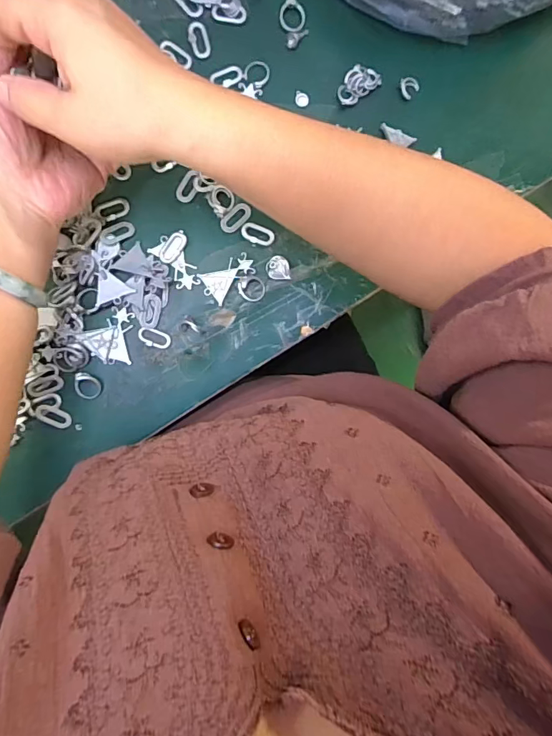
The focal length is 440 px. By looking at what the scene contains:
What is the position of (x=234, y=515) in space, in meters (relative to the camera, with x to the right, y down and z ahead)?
(-0.022, 0.079, 0.235)

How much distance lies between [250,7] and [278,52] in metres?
0.038

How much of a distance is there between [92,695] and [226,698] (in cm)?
5.4

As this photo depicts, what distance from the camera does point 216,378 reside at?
35.7 cm

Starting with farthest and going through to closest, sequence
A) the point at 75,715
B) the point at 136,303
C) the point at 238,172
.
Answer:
the point at 136,303, the point at 238,172, the point at 75,715

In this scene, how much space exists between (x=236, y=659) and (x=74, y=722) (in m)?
0.063

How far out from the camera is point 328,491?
0.702ft

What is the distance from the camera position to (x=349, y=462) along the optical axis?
22.0cm

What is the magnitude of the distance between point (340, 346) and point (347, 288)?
0.210 meters

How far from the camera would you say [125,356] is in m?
0.346

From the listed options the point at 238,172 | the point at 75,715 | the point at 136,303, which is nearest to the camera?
the point at 75,715

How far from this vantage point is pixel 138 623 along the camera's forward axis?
0.610 feet

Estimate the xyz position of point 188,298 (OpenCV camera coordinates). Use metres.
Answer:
(-0.069, -0.055, 0.348)

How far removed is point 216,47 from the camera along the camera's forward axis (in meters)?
0.339

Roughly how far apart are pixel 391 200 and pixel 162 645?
0.237 metres

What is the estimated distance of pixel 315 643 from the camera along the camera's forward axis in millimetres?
186

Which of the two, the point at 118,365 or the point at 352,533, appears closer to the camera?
the point at 352,533

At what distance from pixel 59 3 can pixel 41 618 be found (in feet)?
0.888

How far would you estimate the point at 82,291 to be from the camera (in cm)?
33.7

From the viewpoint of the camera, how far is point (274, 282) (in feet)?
1.158

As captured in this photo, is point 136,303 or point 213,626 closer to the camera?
point 213,626

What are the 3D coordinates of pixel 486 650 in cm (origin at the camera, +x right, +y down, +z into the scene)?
(7.5, 10.1, 15.6)

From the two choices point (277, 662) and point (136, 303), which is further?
point (136, 303)
